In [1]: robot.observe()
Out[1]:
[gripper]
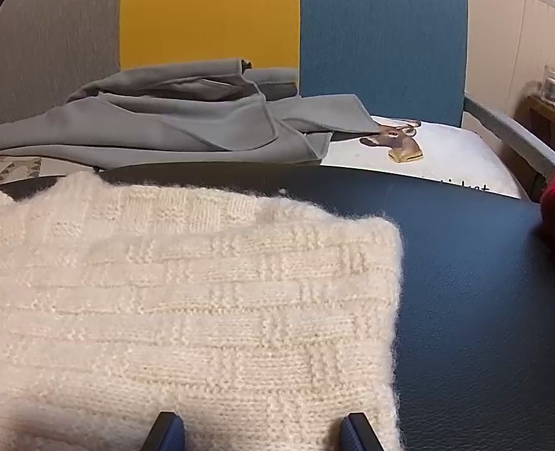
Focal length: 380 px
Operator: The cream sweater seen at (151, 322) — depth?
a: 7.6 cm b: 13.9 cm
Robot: b
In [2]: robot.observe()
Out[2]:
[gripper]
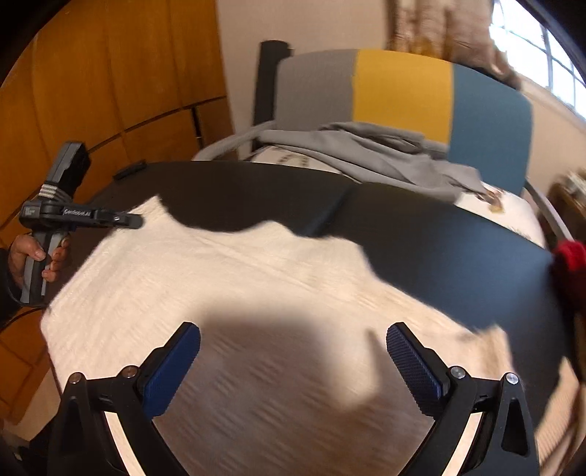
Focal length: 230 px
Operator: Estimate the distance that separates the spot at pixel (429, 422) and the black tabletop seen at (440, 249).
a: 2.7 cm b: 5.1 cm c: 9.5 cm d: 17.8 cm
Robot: d
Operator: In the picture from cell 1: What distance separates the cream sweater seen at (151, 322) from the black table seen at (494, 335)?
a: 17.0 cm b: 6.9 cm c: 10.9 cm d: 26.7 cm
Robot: a
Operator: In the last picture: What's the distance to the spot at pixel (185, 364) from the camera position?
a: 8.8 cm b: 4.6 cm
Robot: a
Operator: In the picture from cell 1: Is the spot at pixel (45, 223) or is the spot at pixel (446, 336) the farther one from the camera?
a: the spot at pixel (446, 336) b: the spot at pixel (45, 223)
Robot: b
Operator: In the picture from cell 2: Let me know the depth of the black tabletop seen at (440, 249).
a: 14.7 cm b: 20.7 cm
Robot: b
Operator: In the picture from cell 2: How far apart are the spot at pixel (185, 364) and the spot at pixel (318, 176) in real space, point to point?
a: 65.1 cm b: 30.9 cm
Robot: b
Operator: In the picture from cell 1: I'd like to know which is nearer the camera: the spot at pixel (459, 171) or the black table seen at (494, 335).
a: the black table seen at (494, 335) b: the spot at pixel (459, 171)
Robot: a
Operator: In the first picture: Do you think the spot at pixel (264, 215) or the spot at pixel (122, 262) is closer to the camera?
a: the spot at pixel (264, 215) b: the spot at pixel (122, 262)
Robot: b
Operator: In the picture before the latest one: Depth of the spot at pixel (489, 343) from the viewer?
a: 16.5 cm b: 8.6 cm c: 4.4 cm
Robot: a
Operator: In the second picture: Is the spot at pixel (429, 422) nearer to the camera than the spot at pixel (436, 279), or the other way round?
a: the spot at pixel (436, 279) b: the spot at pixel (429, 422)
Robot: b
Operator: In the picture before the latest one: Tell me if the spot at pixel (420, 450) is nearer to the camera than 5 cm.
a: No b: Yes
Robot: a
